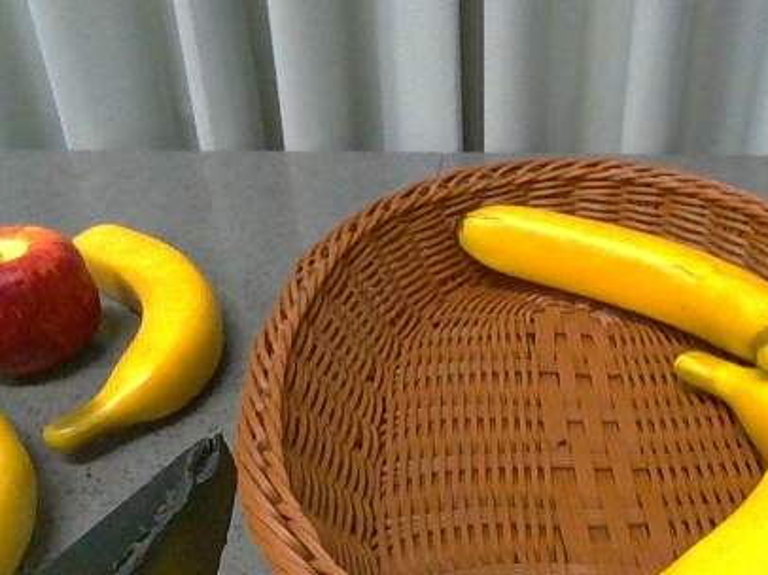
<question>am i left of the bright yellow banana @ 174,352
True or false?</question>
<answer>false</answer>
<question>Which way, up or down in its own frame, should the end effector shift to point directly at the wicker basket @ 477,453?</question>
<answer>down</answer>
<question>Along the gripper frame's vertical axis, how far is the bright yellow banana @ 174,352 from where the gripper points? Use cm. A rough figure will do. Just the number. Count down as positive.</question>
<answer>13</answer>
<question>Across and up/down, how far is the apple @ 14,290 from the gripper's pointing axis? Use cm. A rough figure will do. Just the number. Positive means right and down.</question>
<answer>-21, 11</answer>
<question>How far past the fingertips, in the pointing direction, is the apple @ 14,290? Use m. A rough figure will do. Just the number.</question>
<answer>0.22</answer>
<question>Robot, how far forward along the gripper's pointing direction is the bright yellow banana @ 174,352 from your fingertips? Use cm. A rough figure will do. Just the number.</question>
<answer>21</answer>
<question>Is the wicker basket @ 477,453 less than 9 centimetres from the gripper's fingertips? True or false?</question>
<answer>false</answer>
